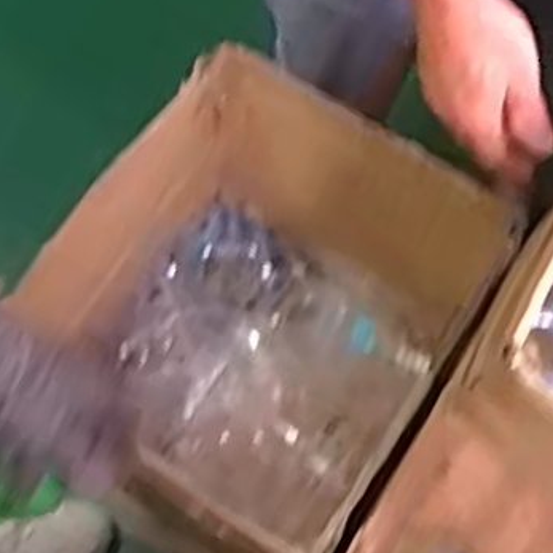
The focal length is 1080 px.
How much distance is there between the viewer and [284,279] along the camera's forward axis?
103.1 cm

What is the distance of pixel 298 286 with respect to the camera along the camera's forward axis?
1.035 m

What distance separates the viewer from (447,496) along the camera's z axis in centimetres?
74.7

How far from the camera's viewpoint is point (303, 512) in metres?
0.947

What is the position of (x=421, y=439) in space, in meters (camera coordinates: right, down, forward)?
(0.101, 0.114, 0.750)

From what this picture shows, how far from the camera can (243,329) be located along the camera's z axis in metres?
0.977

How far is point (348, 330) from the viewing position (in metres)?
1.058

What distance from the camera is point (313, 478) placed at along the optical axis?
95.9 centimetres

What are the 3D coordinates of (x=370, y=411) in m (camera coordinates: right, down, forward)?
(0.087, 0.126, 0.993)

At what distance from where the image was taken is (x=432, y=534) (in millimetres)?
748

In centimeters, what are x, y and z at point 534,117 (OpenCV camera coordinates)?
(16.6, -10.2, 70.3)

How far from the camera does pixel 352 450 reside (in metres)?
0.975

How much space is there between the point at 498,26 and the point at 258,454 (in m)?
0.463
